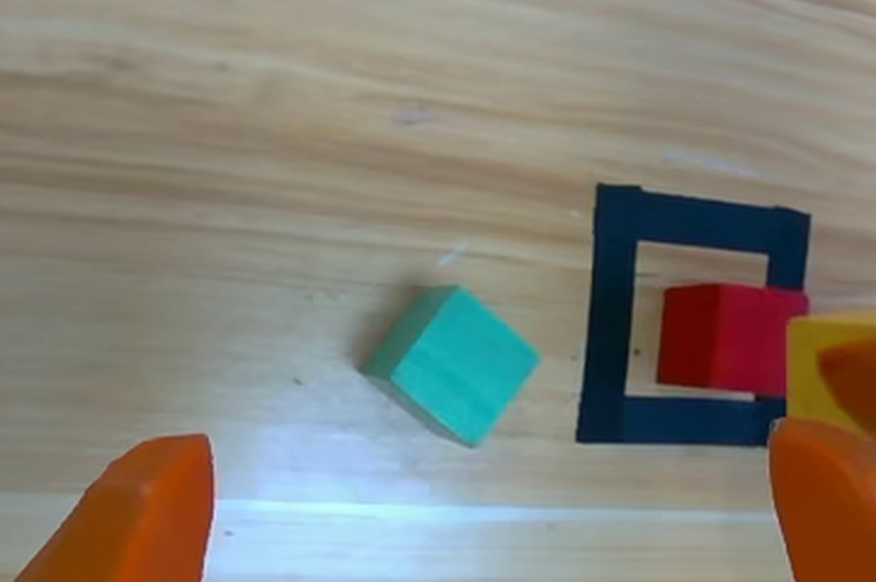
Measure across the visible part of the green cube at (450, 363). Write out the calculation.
Physical size ~ 4.4 cm
Edge pixels: (414, 413), (490, 309)
Size in pixels = sqrt((490 - 414)**2 + (413 - 309)**2) = 129 px
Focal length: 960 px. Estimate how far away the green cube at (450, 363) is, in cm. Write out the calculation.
Depth = focal length * physical size / size in pixels = 960 * 4.4 / 129 = 32.7 cm
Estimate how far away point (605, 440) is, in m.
0.39
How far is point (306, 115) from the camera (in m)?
0.34
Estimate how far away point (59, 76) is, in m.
0.32
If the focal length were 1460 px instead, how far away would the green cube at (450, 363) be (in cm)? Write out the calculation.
Depth = focal length * physical size / size in pixels = 1460 * 4.4 / 129 = 49.8 cm
